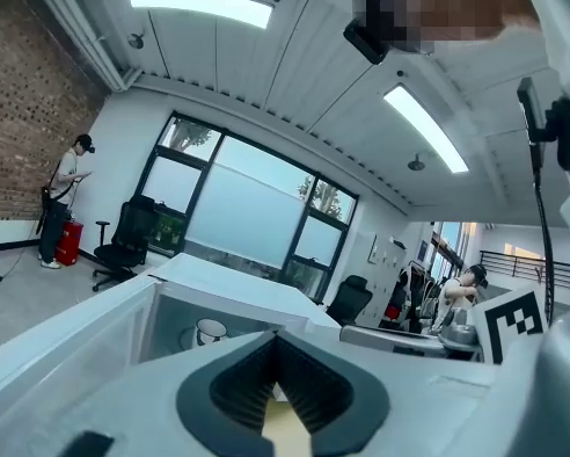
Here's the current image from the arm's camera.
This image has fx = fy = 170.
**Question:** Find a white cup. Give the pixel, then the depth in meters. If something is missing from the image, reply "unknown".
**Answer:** x=210, y=332, 0.33 meters

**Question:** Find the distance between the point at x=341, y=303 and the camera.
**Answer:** That's 2.14 meters.

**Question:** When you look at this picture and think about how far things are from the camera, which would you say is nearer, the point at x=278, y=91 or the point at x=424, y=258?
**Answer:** It's the point at x=278, y=91.

